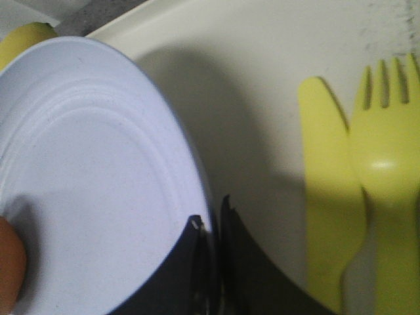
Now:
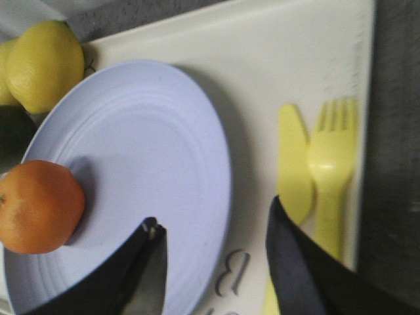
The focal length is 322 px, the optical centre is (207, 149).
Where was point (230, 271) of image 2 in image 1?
out of view
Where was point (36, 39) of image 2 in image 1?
[12, 45]
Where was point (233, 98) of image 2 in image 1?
[239, 82]
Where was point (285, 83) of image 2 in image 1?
[306, 50]
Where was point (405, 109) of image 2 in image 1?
out of view
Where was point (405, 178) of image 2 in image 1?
out of view
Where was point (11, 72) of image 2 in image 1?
out of view
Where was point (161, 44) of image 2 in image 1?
[151, 30]
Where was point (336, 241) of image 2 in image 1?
[408, 283]
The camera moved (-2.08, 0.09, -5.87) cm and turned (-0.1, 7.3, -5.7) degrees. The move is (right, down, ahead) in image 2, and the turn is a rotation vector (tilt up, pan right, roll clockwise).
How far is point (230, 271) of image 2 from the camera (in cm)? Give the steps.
Same point in image 1: out of view, so can't triangulate
Depth by eye: about 20.4 cm
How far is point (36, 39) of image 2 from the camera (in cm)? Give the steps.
Same point in image 1: (12, 45)
Lens distortion: small
Without the rotation = (12, 45) rotated by (0.1, -7.3, 5.7) degrees = (-36, 12)
Shift in x = -36 - 36 = -72 px
Pixels from centre = -36 - 207 = -243 px
Depth = (focal length * move right - pixels from centre * move ahead) / shift = (322 * (-2.08) - (-243) * (-5.87)) / (-72) = (-669.76 - 1426.41) / (-72) = -2096.17 / (-72) = 29.1 cm
